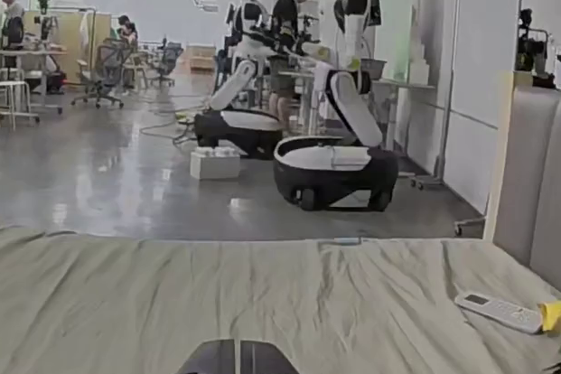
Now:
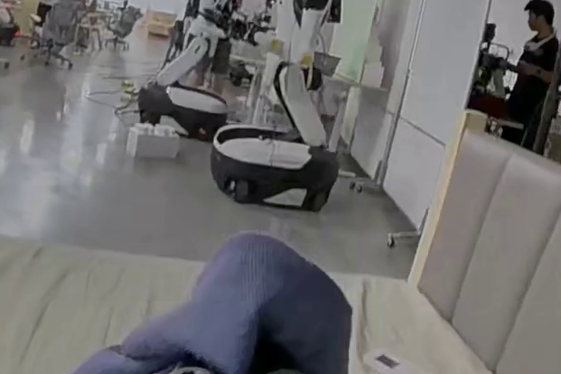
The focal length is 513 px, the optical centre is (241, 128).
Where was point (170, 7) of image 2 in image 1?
[209, 40]
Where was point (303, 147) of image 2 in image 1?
[362, 149]
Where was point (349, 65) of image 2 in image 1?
[394, 67]
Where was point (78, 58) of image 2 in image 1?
[127, 98]
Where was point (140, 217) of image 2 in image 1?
[214, 232]
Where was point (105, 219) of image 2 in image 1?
[180, 238]
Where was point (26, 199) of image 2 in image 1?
[101, 227]
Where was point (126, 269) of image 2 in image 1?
[224, 250]
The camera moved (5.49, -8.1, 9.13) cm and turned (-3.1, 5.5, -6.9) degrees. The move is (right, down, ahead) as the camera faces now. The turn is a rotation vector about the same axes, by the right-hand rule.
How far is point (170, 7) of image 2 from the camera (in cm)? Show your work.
In image 1: (209, 40)
Lens distortion: small
Corrected for the turn = (209, 40) rotated by (3.1, -5.5, 6.9) degrees = (171, 4)
Parallax in y = 4 − 7 = -3 px, too small to triangulate
Depth by eye ≈ 660.8 cm
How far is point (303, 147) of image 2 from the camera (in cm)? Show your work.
In image 1: (362, 149)
Lens distortion: small
Corrected for the turn = (362, 149) rotated by (3.1, -5.5, 6.9) degrees = (309, 132)
Parallax in y = 132 − 147 = -15 px
Pixels from centre = 132 − 128 = 4 px
Depth = (focal length × move down − pixels from centre × move ahead) ÷ parallax = (513 × (-8.1) − 4 × 9.13) ÷ (-15) = (-4155.3 − 36.52) ÷ (-15) = -4191.82 ÷ (-15) = 279.5 cm
